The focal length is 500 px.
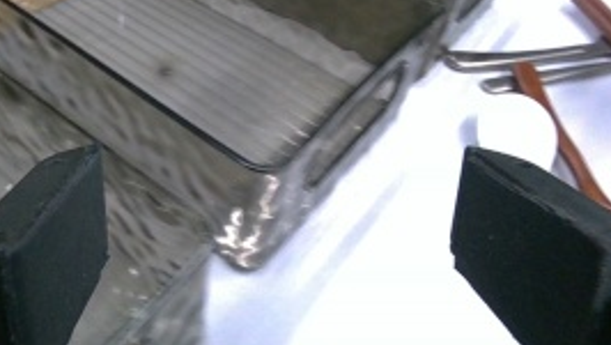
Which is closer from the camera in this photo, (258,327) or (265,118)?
(258,327)

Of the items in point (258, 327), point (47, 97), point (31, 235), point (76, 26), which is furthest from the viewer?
point (76, 26)

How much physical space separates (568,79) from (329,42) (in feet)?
0.557

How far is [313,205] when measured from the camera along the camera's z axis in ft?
0.828

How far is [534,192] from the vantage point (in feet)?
0.271

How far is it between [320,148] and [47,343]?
0.470 feet

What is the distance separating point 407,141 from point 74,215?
24.6 cm

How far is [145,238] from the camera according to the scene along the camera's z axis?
193 millimetres

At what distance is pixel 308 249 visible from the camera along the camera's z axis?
0.803 feet

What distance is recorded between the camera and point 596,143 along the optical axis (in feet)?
1.082

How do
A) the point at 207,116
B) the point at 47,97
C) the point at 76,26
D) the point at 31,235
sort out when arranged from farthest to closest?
the point at 76,26
the point at 207,116
the point at 47,97
the point at 31,235

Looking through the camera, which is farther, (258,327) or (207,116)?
(207,116)

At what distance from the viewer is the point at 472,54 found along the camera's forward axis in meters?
0.361

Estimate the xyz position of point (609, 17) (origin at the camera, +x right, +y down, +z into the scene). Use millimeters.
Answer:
(228, -119, 405)

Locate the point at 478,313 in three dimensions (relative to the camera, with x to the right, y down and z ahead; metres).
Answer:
(0.077, 0.063, 0.242)

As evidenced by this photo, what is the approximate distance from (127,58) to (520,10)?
0.313 metres

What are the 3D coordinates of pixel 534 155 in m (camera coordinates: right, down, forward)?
(0.125, -0.010, 0.296)

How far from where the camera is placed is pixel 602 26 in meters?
0.404

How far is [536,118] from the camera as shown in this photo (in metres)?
0.306

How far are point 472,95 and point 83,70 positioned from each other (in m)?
0.245

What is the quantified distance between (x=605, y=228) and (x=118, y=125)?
0.618ft

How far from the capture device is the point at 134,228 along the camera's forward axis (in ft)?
0.640

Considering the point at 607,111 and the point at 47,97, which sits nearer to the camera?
the point at 47,97
